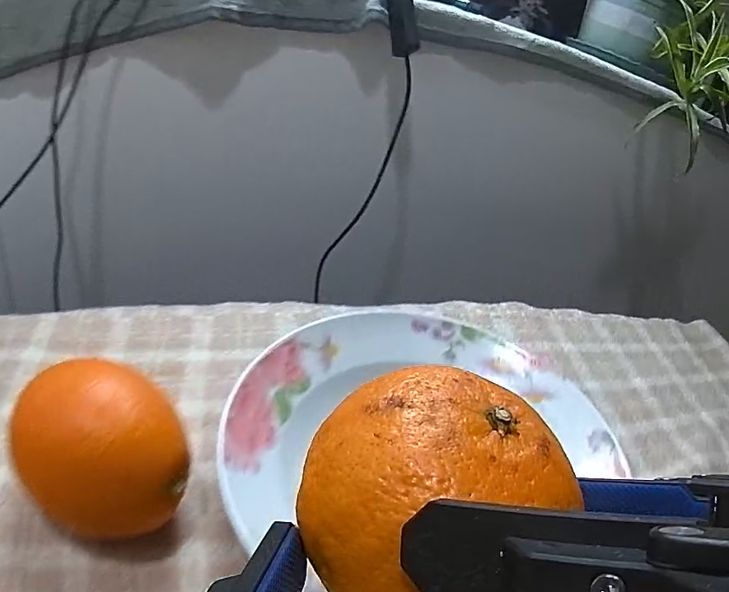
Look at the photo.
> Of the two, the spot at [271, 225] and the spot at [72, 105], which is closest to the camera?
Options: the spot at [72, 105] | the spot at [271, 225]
the spot at [72, 105]
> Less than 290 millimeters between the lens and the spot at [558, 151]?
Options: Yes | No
No
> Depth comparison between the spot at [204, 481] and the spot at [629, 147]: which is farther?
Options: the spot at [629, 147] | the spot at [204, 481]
the spot at [629, 147]
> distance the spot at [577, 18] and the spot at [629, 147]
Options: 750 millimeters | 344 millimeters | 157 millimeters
750 millimeters
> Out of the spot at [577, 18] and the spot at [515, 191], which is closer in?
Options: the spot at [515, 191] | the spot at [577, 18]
the spot at [515, 191]
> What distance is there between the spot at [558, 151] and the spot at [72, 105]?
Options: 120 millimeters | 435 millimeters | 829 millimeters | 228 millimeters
435 millimeters
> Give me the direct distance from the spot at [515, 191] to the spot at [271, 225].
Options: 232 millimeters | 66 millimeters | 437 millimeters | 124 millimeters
232 millimeters
